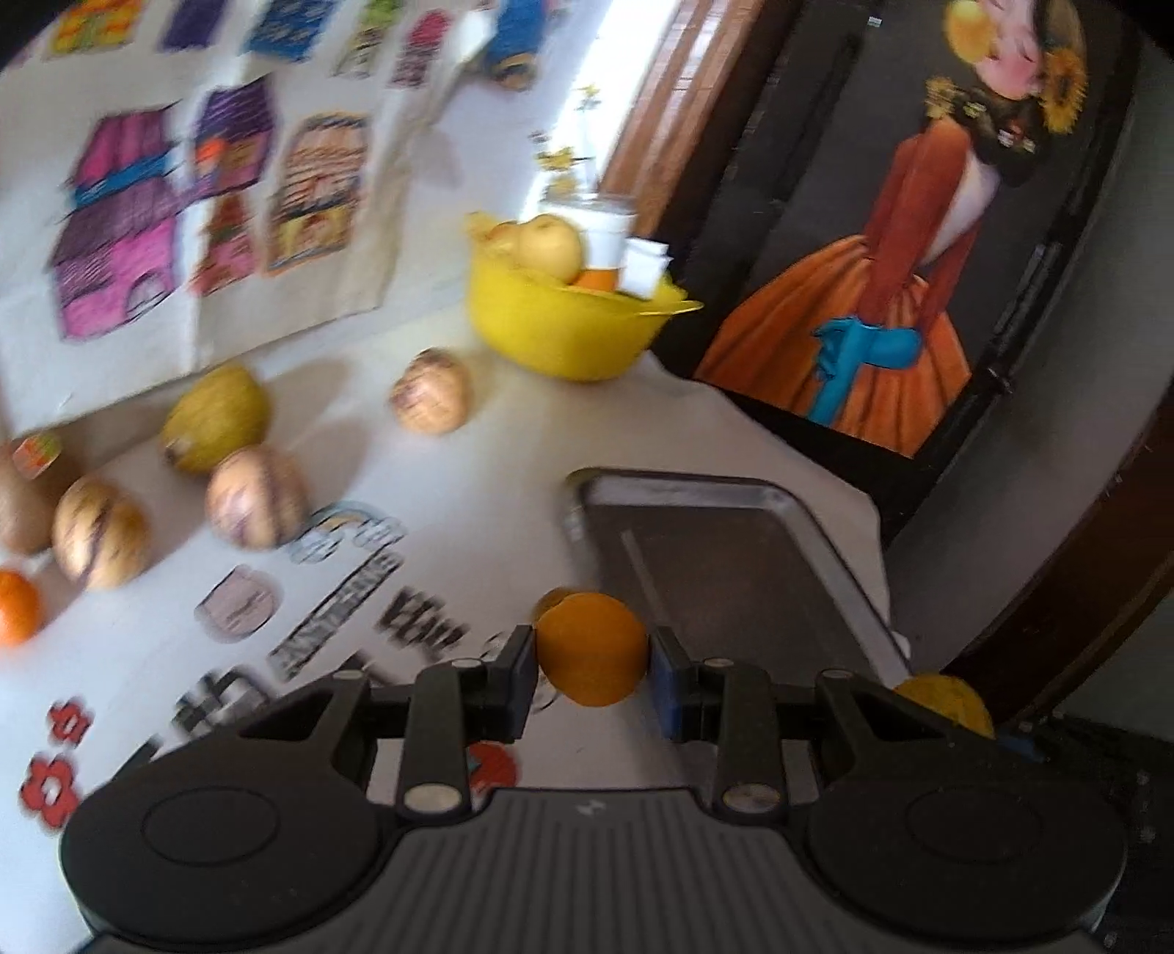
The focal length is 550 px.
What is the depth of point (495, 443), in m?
0.361
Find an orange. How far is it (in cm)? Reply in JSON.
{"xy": [591, 650], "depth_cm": 14.1}
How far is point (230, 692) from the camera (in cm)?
16.9
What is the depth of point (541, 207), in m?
0.390
